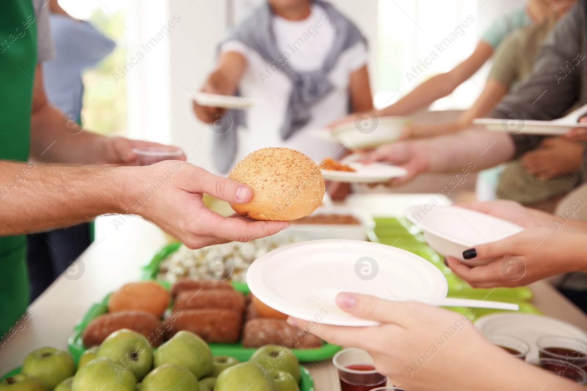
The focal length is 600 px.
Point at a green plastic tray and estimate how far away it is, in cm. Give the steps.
Pixel: (215, 349)
Opposite edges: (75, 328), (337, 351)
Span in the image = √((337 − 75)² + (351 − 328)²) = 263 px
Physical span ≈ 34.4 cm
Depth = focal length × physical span / span in the image = 600 × 34.4 / 263 = 78.5 cm
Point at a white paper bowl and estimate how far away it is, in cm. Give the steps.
Pixel: (458, 229)
Opposite edges: (408, 219), (521, 231)
Span in the image = √((521 − 408)² + (231 − 219)²) = 114 px
Physical span ≈ 15.3 cm
Depth = focal length × physical span / span in the image = 600 × 15.3 / 114 = 80.5 cm
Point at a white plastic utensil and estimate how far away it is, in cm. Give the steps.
Pixel: (431, 301)
Opposite edges: (311, 296), (519, 306)
Span in the image = √((519 − 311)² + (306 − 296)²) = 208 px
Physical span ≈ 18.6 cm
Depth = focal length × physical span / span in the image = 600 × 18.6 / 208 = 53.7 cm
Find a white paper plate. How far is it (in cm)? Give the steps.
Pixel: (338, 273)
Opposite edges: (246, 280), (444, 275)
Span in the image = √((444 − 246)² + (280 − 275)²) = 198 px
Physical span ≈ 19.9 cm
Depth = focal length × physical span / span in the image = 600 × 19.9 / 198 = 60.3 cm
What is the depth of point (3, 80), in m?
0.77
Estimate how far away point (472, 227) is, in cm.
82.9
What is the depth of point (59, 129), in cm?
95.4
